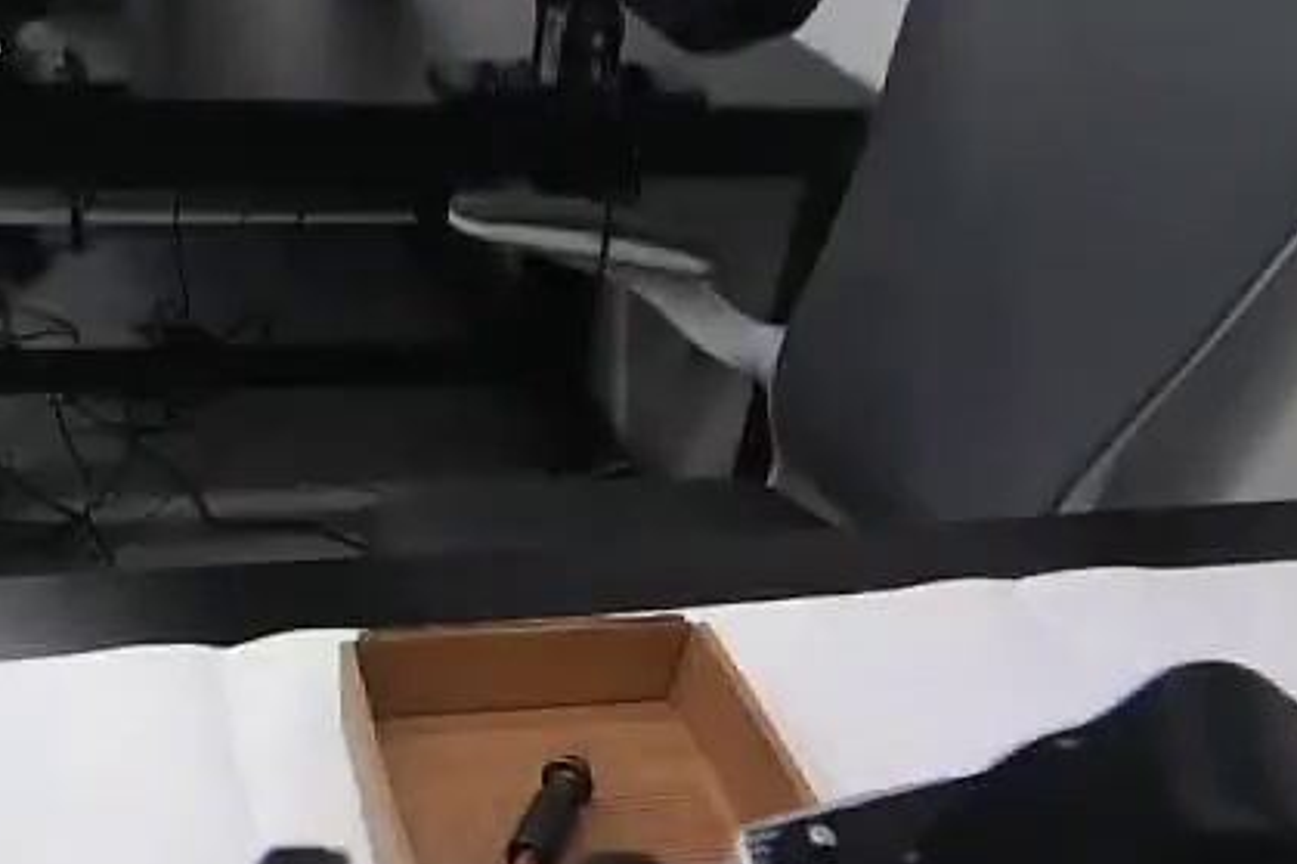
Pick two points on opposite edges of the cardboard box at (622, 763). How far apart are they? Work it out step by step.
True span ≈ 15.9 cm
Endpoints: (358, 775), (791, 756)
Span in the image = √((791 − 358)² + (775 − 756)²) = 433 px
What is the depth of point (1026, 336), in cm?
111.6
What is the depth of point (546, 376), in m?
2.453
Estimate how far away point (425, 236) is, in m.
2.768
